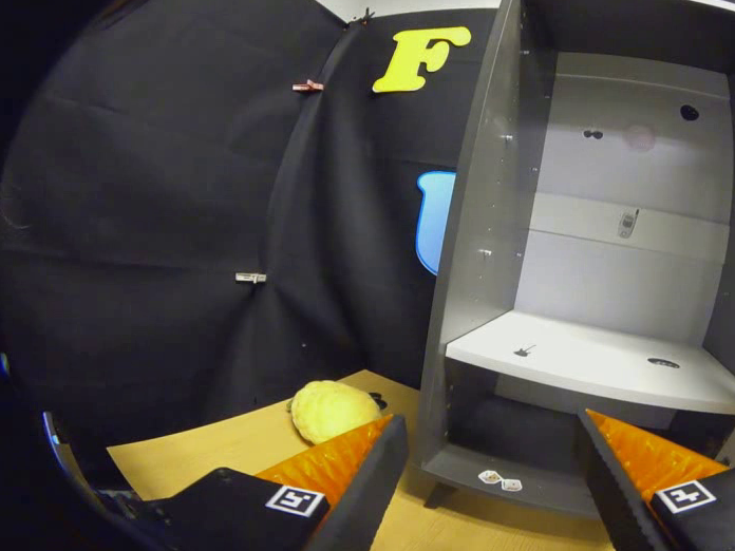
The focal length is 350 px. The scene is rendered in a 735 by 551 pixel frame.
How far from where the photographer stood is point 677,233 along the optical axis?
362mm

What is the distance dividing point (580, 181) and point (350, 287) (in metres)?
0.66

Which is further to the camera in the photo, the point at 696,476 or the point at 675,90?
the point at 675,90

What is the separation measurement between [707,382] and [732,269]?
0.717 ft

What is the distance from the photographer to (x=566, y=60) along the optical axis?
45.8 cm

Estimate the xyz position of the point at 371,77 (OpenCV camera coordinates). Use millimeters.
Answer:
(-45, -682, 895)

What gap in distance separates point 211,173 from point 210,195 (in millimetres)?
68

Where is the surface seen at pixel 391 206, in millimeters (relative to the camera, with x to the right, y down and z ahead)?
(56, -199, 854)

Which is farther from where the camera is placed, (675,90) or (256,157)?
(256,157)

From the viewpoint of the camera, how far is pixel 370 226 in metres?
0.89

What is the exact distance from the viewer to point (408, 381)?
90.1cm

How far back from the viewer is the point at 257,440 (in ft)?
1.92

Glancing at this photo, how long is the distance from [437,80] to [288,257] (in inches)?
28.41

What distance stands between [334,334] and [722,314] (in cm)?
97.6

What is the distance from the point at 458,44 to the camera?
29.42 inches

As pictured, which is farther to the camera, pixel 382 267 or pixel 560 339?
pixel 382 267

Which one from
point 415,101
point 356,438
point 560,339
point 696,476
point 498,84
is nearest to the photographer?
point 696,476

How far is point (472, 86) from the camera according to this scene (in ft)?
2.36

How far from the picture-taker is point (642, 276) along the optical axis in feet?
1.33

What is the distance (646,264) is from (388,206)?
62.8cm

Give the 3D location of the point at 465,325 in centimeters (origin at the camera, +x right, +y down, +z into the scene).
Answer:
(11.5, 6.9, 38.8)

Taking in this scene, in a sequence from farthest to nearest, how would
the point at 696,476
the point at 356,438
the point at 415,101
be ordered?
the point at 415,101, the point at 356,438, the point at 696,476

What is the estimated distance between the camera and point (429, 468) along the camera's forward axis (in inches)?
14.73
